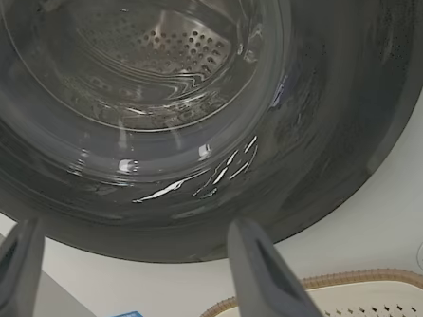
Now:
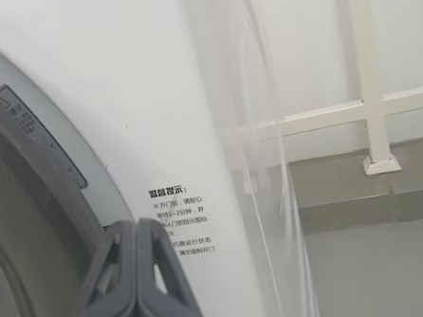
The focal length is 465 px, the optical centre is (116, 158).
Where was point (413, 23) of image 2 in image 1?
out of view
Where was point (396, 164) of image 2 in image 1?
out of view
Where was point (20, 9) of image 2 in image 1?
out of view
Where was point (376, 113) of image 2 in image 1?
out of view
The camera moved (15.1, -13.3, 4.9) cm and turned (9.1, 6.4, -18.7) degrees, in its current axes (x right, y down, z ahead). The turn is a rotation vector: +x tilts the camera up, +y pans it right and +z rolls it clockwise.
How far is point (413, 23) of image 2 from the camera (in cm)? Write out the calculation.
Same point in image 1: out of view, so can't triangulate
Estimated depth ≈ 91.2 cm
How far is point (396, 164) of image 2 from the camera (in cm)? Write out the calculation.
Same point in image 1: out of view, so can't triangulate
Estimated depth ≈ 98.3 cm
